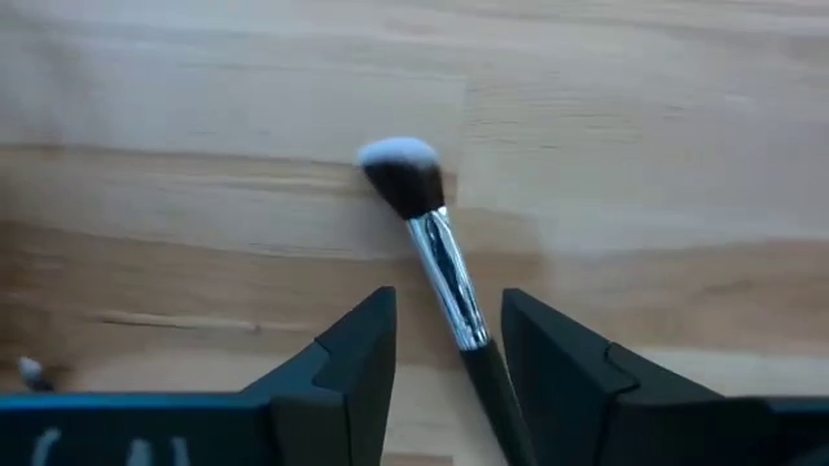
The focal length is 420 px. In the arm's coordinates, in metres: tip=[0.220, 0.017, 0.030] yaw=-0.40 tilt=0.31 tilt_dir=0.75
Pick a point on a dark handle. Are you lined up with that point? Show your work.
Dark handle: at (482, 360)
Spot straight below the gripper: (440, 291)
Gap right in the picture ≈ 0.014 m
Gap up in the picture ≈ -0.023 m
Picture right, in the arm's axes = (cos(yaw), sin(yaw)) = (cos(-0.40), sin(-0.40)) = (0.921, -0.389)
Picture up, in the arm's axes = (-sin(yaw), cos(yaw)) = (0.389, 0.921)
Move = gap right * picture right + gap up * picture up = 0.014 * (0.921, -0.389) + (-0.023) * (0.389, 0.921) = (0.004, -0.027) m
Goal = tip + move = (0.220, 0.017) + (0.004, -0.027) = (0.224, -0.010) m
Distance to move = sqrt(0.004^2 + (-0.027)^2) = 0.027 m
Lined up (within 0.02 m)? 0.027 >= 0.02, so no
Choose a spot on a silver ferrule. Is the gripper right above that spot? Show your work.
Silver ferrule: at (430, 228)
Spot straight below the gripper: (440, 291)
Gap right in the picture ≈ -0.003 m
Gap up in the picture ≈ 0.019 m
Picture right, in the arm's axes = (cos(yaw), sin(yaw)) = (cos(-0.40), sin(-0.40)) = (0.921, -0.389)
Picture up, in the arm's axes = (-sin(yaw), cos(yaw)) = (0.389, 0.921)
Move = gap right * picture right + gap up * picture up = -0.003 * (0.921, -0.389) + 0.019 * (0.389, 0.921) = (0.005, 0.019) m
Goal = tip + move = (0.220, 0.017) + (0.005, 0.019) = (0.225, 0.036) m
Distance to move = sqrt(0.005^2 + 0.019^2) = 0.01965 m
Lined up (within 0.02 m)? 0.01965 < 0.02, so yes
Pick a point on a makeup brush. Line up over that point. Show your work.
Makeup brush: at (398, 161)
Spot straight below the gripper: (440, 291)
Gap right in the picture ≈ -0.013 m
Gap up in the picture ≈ 0.040 m
Picture right, in the arm's axes = (cos(yaw), sin(yaw)) = (cos(-0.40), sin(-0.40)) = (0.921, -0.389)
Picture up, in the arm's axes = (-sin(yaw), cos(yaw)) = (0.389, 0.921)
Move = gap right * picture right + gap up * picture up = -0.013 * (0.921, -0.389) + 0.040 * (0.389, 0.921) = (0.004, 0.042) m
Goal = tip + move = (0.220, 0.017) + (0.004, 0.042) = (0.224, 0.059) m
Distance to move = sqrt(0.004^2 + 0.042^2) = 0.042 m
Lined up to begin with (within 0.02 m)? 0.042 >= 0.02, so no
